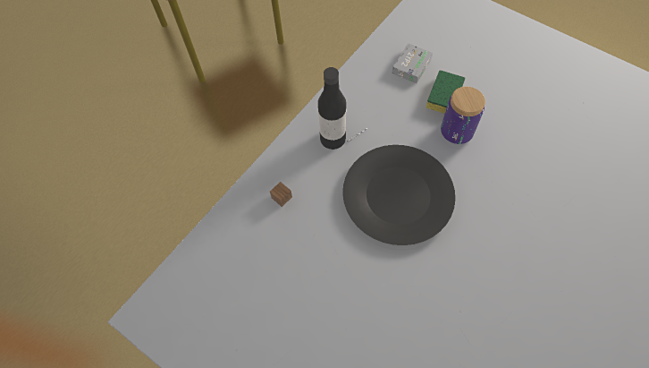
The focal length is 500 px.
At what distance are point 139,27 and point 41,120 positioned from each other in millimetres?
581

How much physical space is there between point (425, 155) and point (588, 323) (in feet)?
1.53

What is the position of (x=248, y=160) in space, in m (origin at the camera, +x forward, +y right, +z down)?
(1.905, -0.289, -0.089)

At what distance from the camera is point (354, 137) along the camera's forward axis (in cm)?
116.2

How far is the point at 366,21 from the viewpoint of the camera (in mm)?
2224

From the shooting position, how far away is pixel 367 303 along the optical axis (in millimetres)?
985

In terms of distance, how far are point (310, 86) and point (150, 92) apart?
65.8 centimetres

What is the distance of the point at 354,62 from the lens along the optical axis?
1.27m

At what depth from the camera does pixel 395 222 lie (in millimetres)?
1058

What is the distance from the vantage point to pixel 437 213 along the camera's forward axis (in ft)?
3.47

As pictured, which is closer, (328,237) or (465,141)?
(328,237)

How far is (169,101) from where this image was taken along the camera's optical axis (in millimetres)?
2047

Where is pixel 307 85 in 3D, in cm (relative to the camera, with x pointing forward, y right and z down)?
(206.5, -6.7, -40.8)

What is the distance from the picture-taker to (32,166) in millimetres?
1922

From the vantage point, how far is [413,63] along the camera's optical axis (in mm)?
1233

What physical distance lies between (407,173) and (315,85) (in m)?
1.05

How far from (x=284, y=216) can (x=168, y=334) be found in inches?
12.72

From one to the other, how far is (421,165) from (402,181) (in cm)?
5.8

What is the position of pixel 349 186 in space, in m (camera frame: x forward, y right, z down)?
(1.090, 0.054, 0.006)
